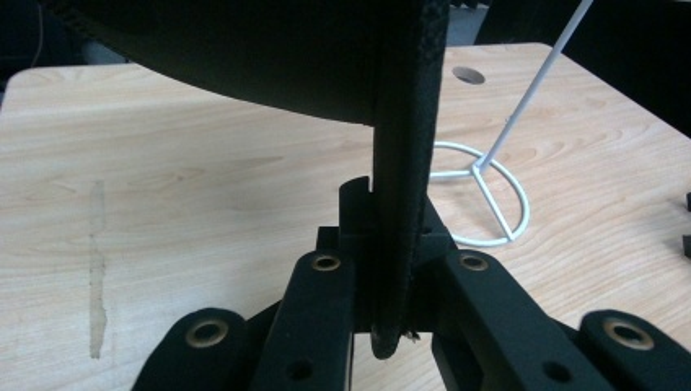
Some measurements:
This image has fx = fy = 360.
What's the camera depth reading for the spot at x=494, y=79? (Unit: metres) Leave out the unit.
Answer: 0.534
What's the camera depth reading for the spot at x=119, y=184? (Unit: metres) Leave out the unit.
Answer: 0.294
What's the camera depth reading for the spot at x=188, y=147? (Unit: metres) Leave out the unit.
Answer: 0.337
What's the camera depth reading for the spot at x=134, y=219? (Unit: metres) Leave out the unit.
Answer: 0.275
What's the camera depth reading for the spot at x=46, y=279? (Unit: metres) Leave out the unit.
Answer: 0.234
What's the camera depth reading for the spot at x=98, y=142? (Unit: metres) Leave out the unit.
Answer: 0.323
